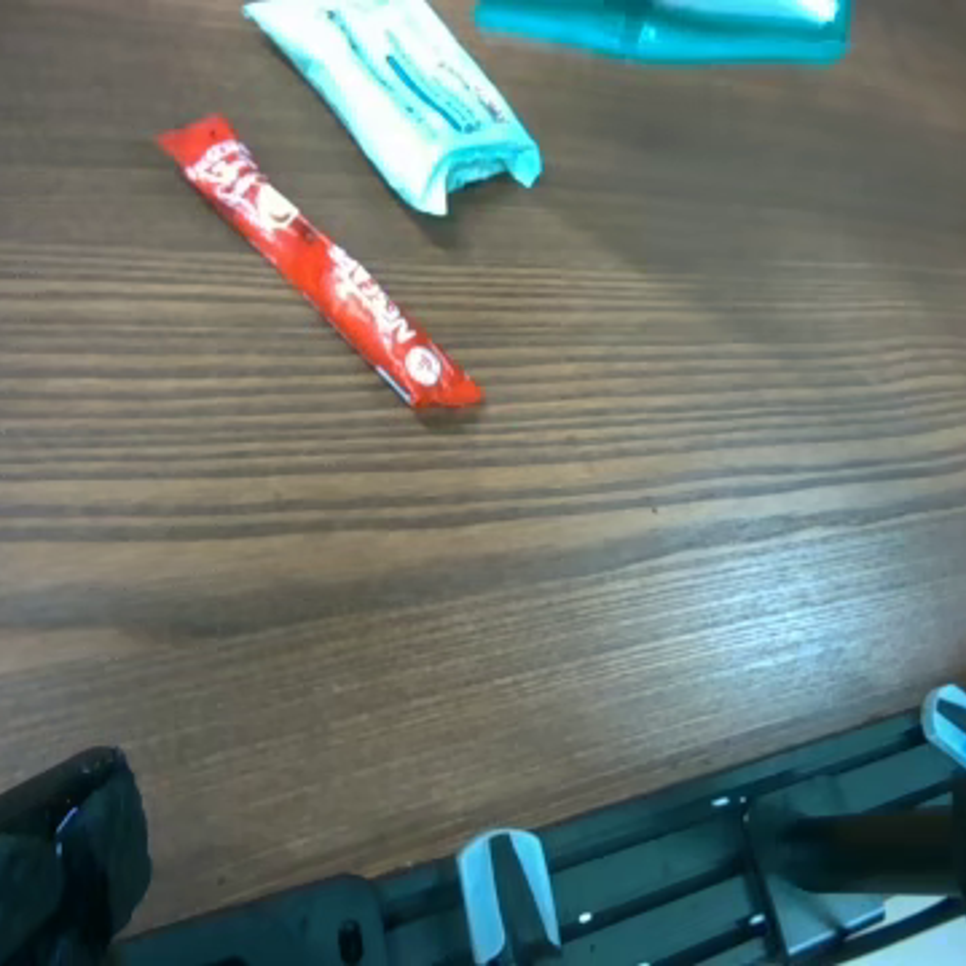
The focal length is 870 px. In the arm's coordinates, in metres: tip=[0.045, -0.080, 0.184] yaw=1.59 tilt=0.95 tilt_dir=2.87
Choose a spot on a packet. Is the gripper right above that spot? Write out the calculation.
Packet: at (379, 55)
Going straight down, the gripper lands at: (305, 852)
Offset right in the picture ≈ -0.015 m, after correcting for the viewing angle (in raw pixels, the point is right of the landing spot)
Offset up in the picture ≈ 0.311 m
Picture right, in the arm's axes = (cos(yaw), sin(yaw)) = (cos(1.59), sin(1.59)) = (-0.019, 1.000)
Picture up, in the arm's axes = (-sin(yaw), cos(yaw)) = (-1.000, -0.019)
Move = offset right × picture right + offset up × picture up = -0.015 × (-0.019, 1.000) + 0.311 × (-1.000, -0.019) = (-0.311, -0.021) m
Goal = tip + move = (0.045, -0.080) + (-0.311, -0.021) = (-0.266, -0.101) m
Length of the move = √((-0.311)² + (-0.021)²) = 0.312 m
Lined up (within 0.02 m)? 0.312 ≥ 0.02, so no
